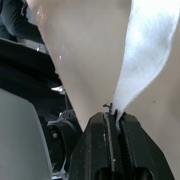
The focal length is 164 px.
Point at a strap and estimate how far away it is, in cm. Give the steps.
Position in the image: (150, 49)
Opposite edges: (124, 56), (164, 63)
Apparent span = √((164 − 124)² + (63 − 56)²) = 41 px
Real span ≈ 1.9 cm
Distance from the camera = focal length × real span / apparent span = 164 × 1.9 / 41 = 7.6 cm
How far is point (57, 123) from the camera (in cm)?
26.0
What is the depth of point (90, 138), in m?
0.066
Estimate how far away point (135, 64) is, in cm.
7.9
